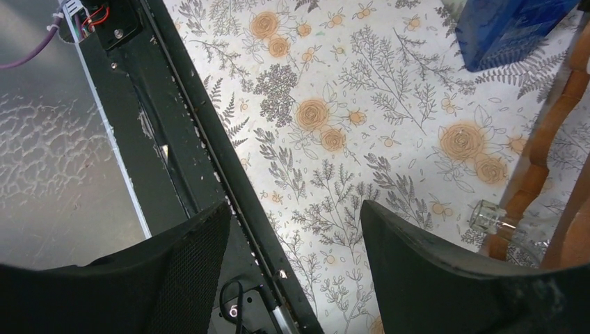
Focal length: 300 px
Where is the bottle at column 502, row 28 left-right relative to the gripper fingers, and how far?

172 millimeters right

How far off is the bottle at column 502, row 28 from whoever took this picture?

about 250 millimeters

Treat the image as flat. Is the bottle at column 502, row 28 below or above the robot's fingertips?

above

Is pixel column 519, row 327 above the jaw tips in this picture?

no

